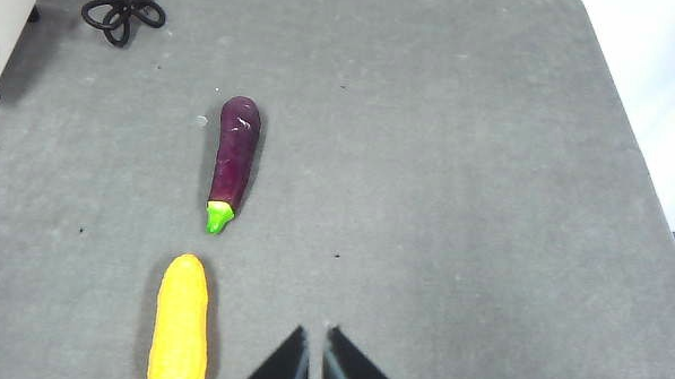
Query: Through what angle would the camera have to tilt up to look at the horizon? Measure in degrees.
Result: 52
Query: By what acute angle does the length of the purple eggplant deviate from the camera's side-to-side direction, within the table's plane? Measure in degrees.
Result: 89
